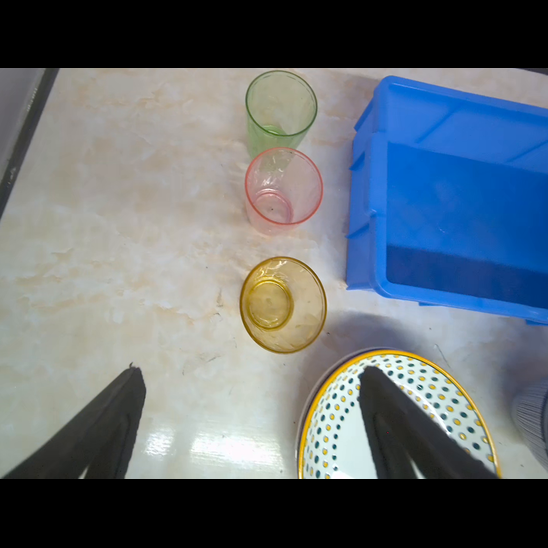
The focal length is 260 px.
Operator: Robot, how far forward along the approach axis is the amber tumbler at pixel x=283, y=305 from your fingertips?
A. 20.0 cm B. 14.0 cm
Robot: A
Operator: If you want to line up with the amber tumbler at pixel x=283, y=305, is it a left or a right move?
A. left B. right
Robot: B
